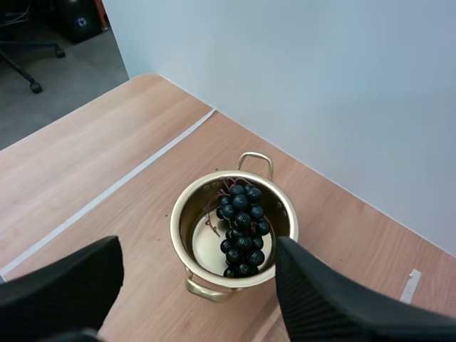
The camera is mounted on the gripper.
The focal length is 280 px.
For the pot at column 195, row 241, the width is 16.4 centimetres.
